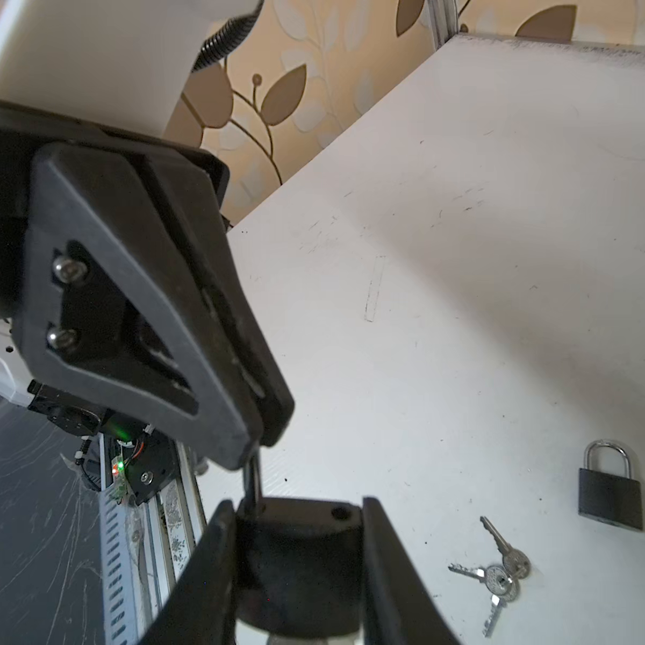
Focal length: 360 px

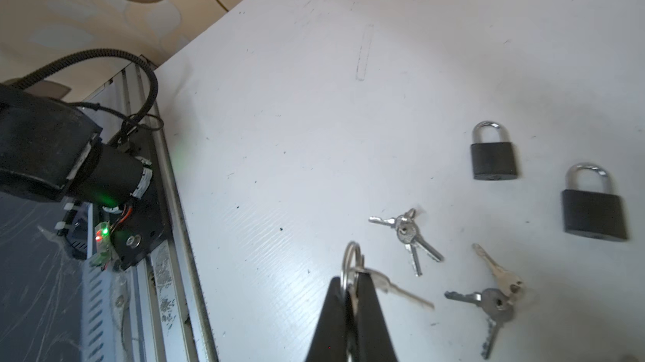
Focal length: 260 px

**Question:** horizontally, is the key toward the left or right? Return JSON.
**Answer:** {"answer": "right"}

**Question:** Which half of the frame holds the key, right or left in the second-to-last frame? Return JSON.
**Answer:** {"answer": "right"}

